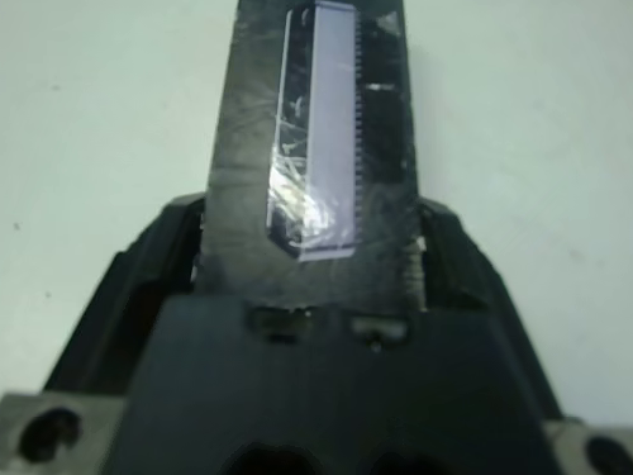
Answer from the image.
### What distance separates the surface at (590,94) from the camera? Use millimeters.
158 mm

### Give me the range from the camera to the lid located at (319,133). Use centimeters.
9.8 cm

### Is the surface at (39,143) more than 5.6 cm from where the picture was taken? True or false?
true

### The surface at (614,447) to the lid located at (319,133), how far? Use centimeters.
8.3 cm

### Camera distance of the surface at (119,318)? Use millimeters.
67 mm

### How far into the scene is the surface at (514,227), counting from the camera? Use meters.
0.133 m

